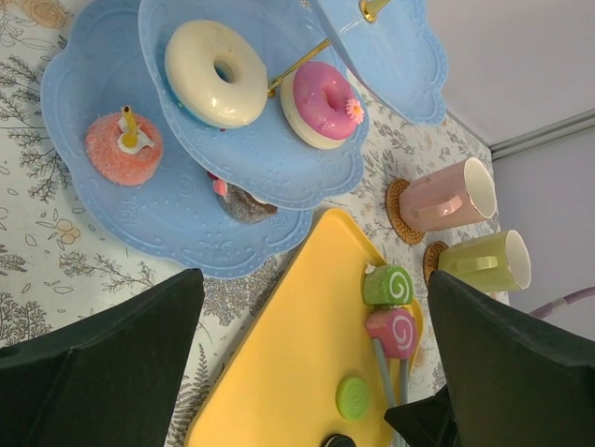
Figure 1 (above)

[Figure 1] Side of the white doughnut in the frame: left.
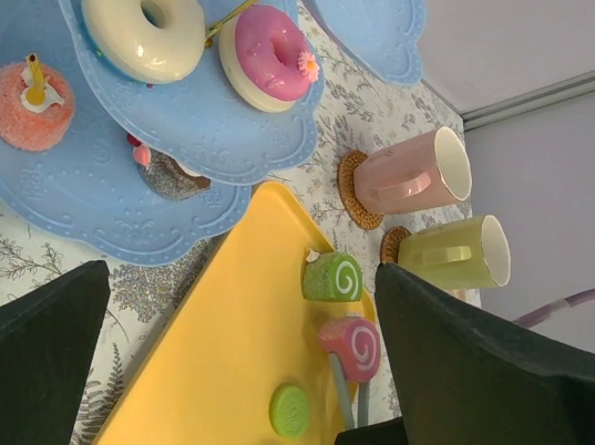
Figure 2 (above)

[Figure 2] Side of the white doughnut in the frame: left.
